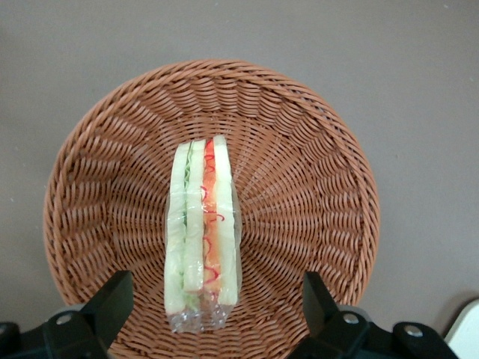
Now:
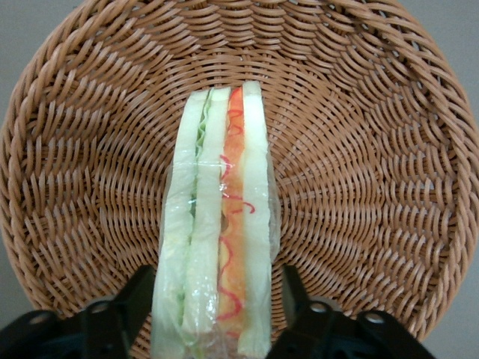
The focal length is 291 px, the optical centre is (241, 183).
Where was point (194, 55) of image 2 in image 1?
[179, 118]
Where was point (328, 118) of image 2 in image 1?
[275, 155]
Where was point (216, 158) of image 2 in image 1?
[198, 188]
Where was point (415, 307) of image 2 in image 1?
[347, 284]
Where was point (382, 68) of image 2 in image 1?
[303, 122]
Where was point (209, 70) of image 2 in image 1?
[190, 128]
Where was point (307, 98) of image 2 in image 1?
[259, 142]
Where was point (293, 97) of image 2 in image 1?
[249, 143]
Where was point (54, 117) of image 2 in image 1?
[84, 168]
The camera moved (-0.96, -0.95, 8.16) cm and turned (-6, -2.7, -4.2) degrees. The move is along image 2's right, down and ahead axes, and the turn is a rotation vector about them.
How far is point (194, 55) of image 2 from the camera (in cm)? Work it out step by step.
Match in image 1: (179, 118)
Lens distortion: small
Without the rotation = (179, 118) rotated by (6, 2.7, 4.2) degrees = (198, 82)
Disparity in y = 82 - 55 = 27 px
Pixels from centre = 82 - 183 = -101 px
Depth = (focal length × move down - pixels from centre × move ahead) / disparity = (291 × (-0.95) - (-101) × 8.16) / 27 = (-276.45 - (-824.16)) / 27 = 547.71 / 27 = 20.3 cm
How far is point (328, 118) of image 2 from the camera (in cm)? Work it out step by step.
Match in image 1: (275, 155)
Lens distortion: small
Without the rotation = (275, 155) rotated by (6, 2.7, 4.2) degrees = (293, 127)
Disparity in x = 293 - 328 = -35 px
Pixels from centre = 293 - 241 = 52 px
Depth = (focal length × move right - pixels from centre × move ahead) / disparity = (291 × (-0.96) - 52 × 8.16) / (-35) = (-279.36 - 424.32) / (-35) = -703.68 / (-35) = 20.1 cm
